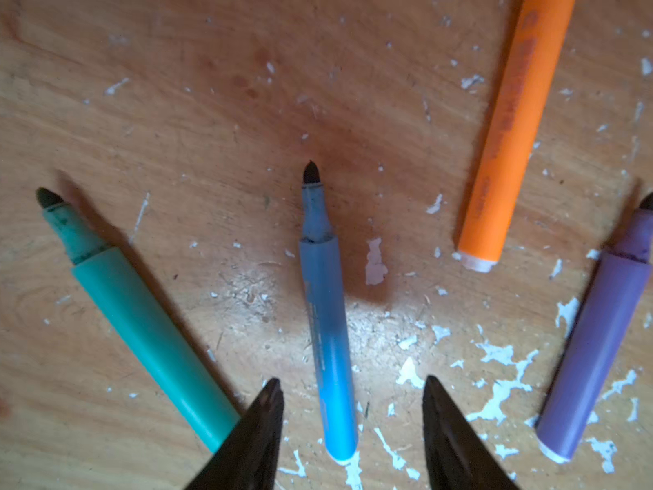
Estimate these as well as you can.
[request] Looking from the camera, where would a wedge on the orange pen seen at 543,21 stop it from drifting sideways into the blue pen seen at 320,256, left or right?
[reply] Left
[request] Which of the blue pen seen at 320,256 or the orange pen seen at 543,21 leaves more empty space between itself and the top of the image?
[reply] The blue pen
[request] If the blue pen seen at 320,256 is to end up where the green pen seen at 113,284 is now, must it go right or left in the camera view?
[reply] Left
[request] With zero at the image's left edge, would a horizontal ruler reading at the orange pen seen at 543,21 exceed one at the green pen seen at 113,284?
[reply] Yes
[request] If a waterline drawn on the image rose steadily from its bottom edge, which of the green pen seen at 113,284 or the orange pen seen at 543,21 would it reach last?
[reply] The orange pen
